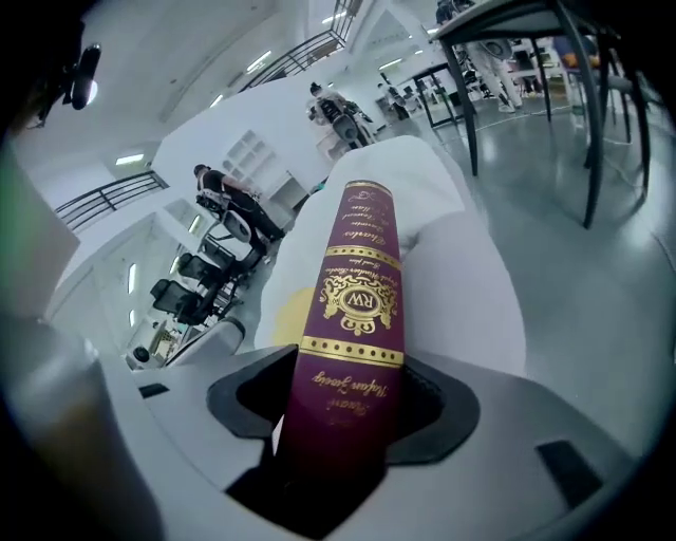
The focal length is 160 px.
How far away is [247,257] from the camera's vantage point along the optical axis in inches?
101.64

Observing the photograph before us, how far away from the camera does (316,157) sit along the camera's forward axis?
2.888 meters

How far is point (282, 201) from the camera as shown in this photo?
3.230 metres

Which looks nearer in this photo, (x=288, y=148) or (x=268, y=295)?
(x=268, y=295)

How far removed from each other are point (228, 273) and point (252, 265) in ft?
1.819

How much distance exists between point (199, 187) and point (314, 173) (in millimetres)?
2280

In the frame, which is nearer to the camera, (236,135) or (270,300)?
(270,300)

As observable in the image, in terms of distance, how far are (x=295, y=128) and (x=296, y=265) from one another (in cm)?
334.9

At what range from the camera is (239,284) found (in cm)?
235.5

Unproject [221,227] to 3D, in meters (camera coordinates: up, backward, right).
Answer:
(0.722, -2.355, -2.057)

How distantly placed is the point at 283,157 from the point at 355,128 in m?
1.546

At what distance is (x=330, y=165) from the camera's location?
303.6 centimetres

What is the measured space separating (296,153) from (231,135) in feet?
4.458

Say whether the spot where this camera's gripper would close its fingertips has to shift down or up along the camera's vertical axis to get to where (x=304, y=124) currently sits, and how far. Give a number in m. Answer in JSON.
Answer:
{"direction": "up", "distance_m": 2.888}

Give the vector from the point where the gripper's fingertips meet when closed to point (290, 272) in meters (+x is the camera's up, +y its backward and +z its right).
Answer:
(0.042, -0.540, -0.196)

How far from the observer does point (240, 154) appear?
2447 mm

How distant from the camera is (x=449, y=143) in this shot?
109.7 cm

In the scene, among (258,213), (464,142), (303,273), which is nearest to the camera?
(303,273)

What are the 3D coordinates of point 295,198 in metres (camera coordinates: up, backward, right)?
(1.585, -3.316, -0.996)

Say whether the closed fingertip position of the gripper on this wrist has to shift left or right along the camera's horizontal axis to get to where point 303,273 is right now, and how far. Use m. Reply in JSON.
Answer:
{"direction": "left", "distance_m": 0.134}

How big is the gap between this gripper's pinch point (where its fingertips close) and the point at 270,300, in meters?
0.653

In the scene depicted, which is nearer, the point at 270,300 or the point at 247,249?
the point at 270,300

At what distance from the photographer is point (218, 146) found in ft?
7.337

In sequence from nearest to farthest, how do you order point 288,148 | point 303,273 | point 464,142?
point 303,273 → point 464,142 → point 288,148

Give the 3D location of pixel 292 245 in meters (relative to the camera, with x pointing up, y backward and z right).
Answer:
(0.101, -0.660, -0.204)

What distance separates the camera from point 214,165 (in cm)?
240.6

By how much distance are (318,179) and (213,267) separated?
2685 mm
